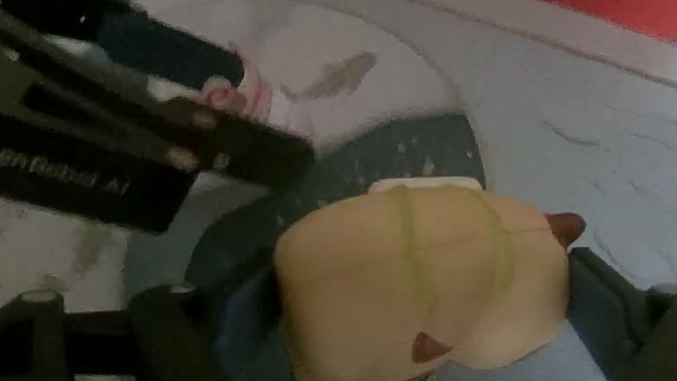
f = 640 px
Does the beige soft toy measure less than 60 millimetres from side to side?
Yes
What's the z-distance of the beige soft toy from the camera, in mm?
118
